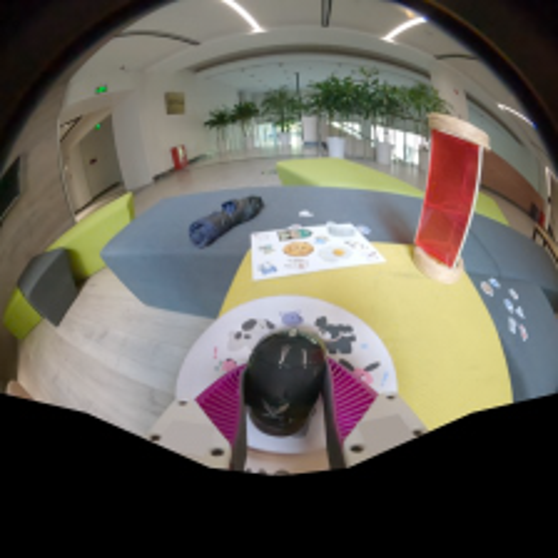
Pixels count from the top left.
point [389, 285] vs point [364, 230] nearer: point [389, 285]
distance from camera to point [277, 120]: 184.6 in
point [272, 227] z-depth: 21.0 in
farthest of point [392, 123] and point [429, 305]: point [392, 123]
range to point [150, 188]: 138.7 in
point [364, 230] → point [272, 227] length: 9.0 in
